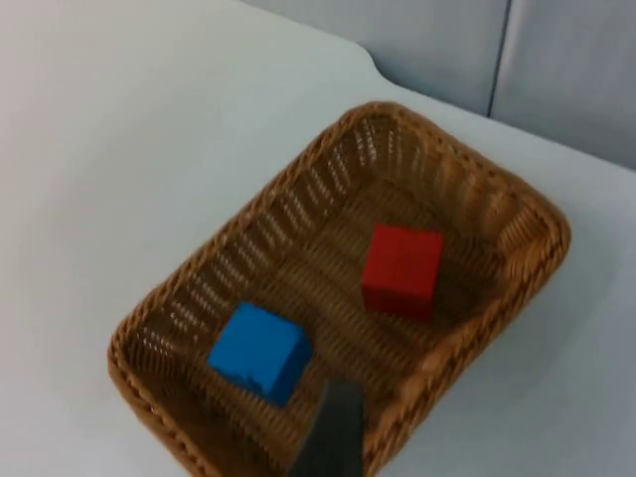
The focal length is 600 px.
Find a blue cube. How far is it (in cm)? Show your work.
Position in the image: (261, 352)
Opposite edges: (243, 387), (279, 317)
Size in the image = sqrt((279 - 243)**2 + (387 - 317)**2) = 79 px
Physical size ~ 5.3 cm
Depth = focal length * physical size / size in the image = 600 * 5.3 / 79 = 40.3 cm
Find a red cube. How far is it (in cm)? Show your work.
Position in the image: (404, 255)
Opposite edges: (393, 313), (408, 229)
Size in the image = sqrt((408 - 393)**2 + (313 - 229)**2) = 85 px
Physical size ~ 6.3 cm
Depth = focal length * physical size / size in the image = 600 * 6.3 / 85 = 44.5 cm
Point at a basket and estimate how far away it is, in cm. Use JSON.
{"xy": [288, 255], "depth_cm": 48.2}
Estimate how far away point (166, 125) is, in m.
0.575
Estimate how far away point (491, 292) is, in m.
0.440
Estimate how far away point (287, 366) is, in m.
0.403
